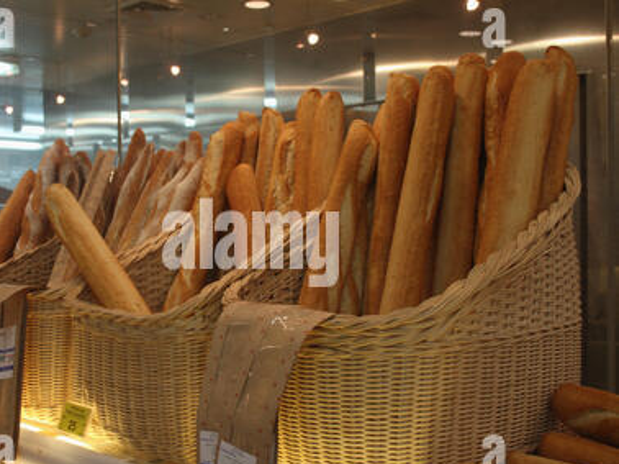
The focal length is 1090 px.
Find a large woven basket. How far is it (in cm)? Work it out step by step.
Position in the image: (431, 368)
Endpoints: (280, 450), (578, 289)
Span in the image = sqrt((578 - 280)**2 + (450 - 289)**2) = 339 px
Physical span ~ 52.8 cm
Depth = focal length * physical span / span in the image = 1090 * 52.8 / 339 = 169.8 cm
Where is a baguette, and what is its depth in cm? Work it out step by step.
Position in the image: (420, 194)
Endpoints: (397, 309), (439, 66)
Span in the image = sqrt((439 - 397)**2 + (309 - 66)**2) = 247 px
Physical span ~ 42.3 cm
Depth = focal length * physical span / span in the image = 1090 * 42.3 / 247 = 186.7 cm
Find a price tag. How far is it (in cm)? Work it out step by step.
Position in the image: (4, 353)
Endpoints: (0, 379), (9, 327)
Span in the image = sqrt((9 - 0)**2 + (379 - 327)**2) = 53 px
Physical span ~ 11.1 cm
Depth = focal length * physical span / span in the image = 1090 * 11.1 / 53 = 228.3 cm
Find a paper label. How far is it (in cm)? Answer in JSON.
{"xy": [207, 458], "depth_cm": 173.4}
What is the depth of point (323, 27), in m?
2.925
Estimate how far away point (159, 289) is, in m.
2.225
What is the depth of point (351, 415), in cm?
168.4
